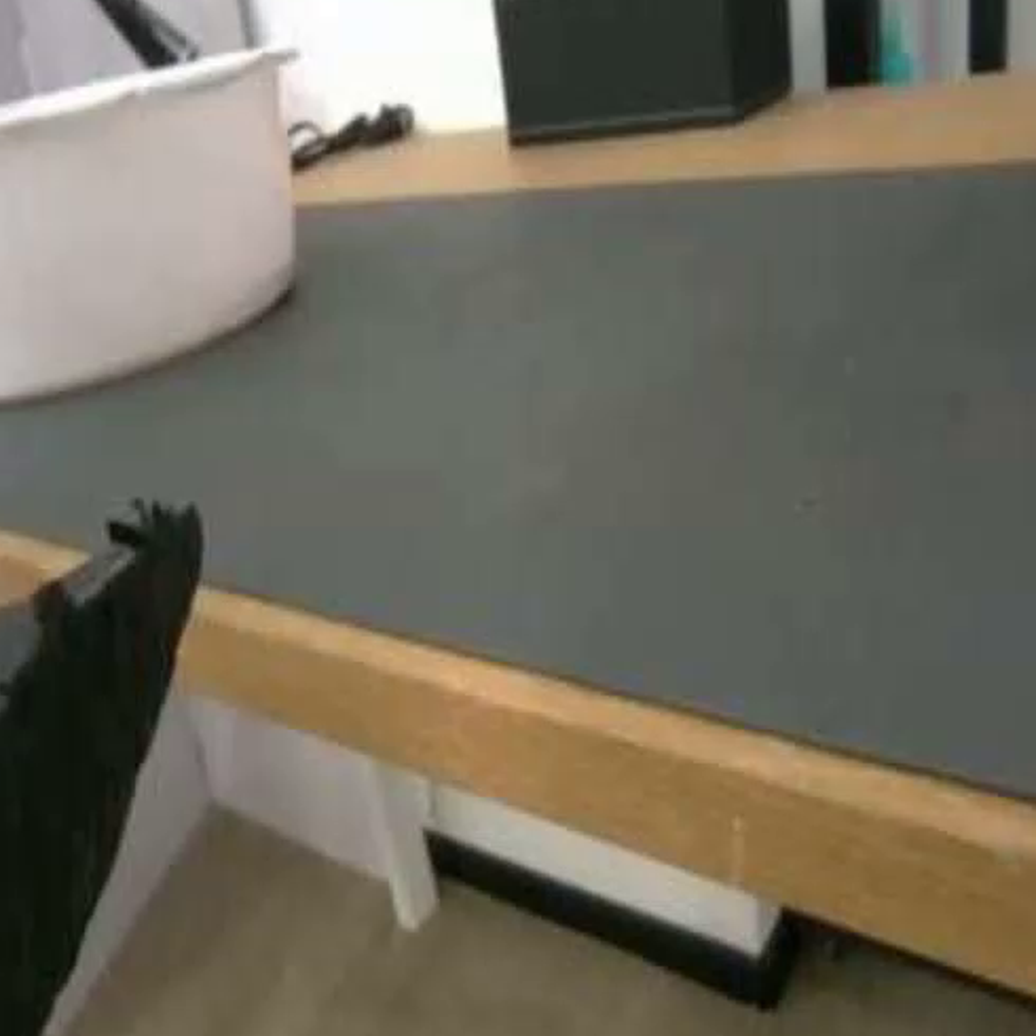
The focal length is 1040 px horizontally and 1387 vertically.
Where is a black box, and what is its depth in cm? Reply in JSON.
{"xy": [664, 39], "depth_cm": 75.9}
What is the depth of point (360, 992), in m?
1.319
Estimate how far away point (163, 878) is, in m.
1.531
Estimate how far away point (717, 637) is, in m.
0.246
